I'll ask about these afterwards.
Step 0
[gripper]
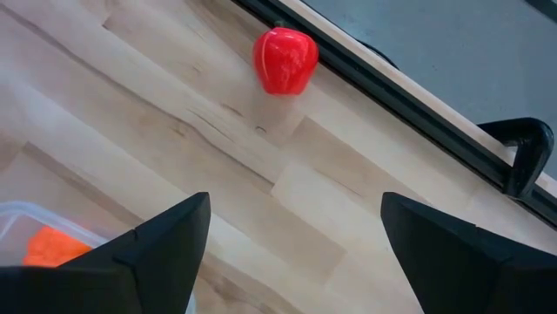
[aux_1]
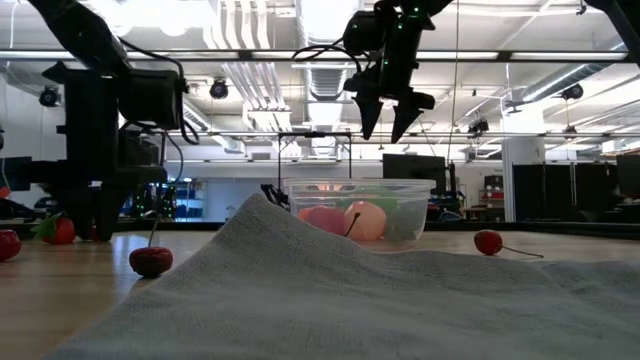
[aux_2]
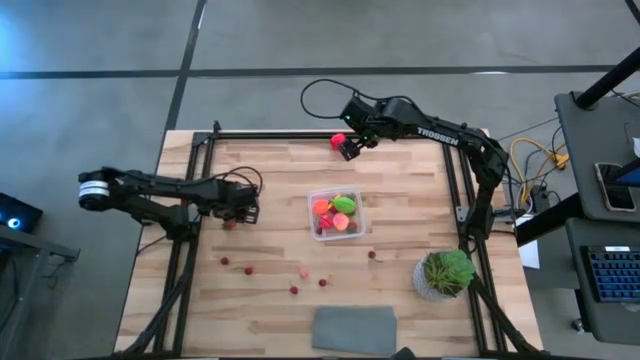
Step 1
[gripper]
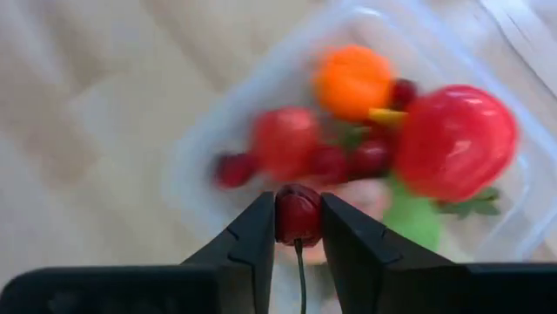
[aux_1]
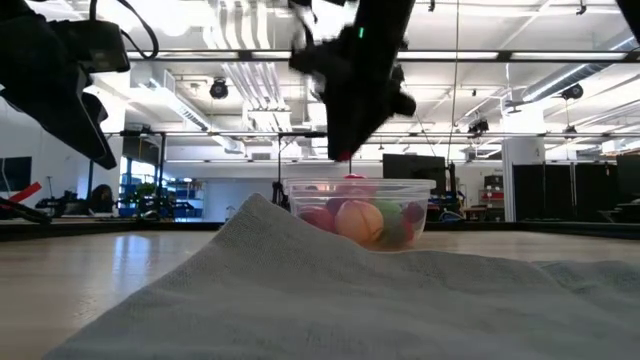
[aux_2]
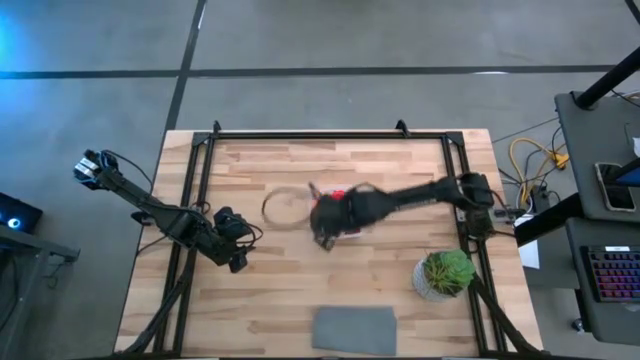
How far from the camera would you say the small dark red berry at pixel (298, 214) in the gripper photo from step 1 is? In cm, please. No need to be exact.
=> 10 cm.
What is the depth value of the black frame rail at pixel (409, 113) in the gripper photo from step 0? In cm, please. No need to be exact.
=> 28 cm.
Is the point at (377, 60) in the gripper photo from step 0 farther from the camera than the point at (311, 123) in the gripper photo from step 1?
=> Yes.
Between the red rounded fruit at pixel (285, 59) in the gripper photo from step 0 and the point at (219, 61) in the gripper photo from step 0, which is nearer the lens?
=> The red rounded fruit at pixel (285, 59) in the gripper photo from step 0.
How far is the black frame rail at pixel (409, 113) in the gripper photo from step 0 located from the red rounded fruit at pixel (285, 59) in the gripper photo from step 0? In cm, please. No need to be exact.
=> 13 cm.
